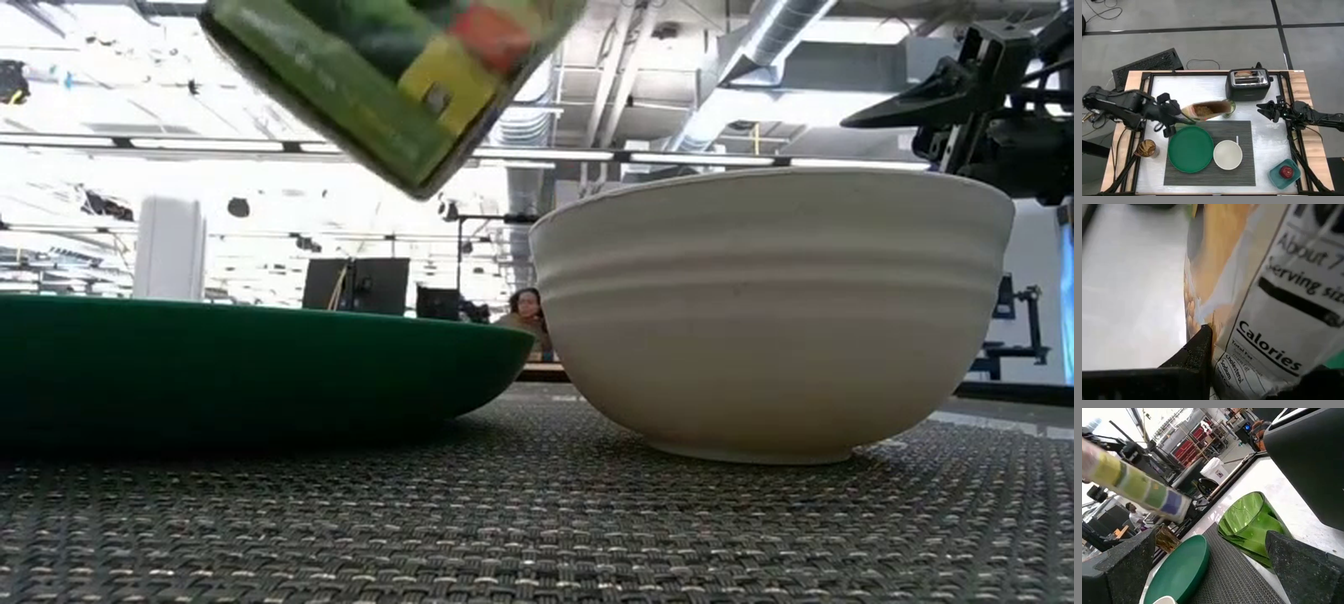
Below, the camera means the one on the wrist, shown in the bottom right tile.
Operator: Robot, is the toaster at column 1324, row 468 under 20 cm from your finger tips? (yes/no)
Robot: yes
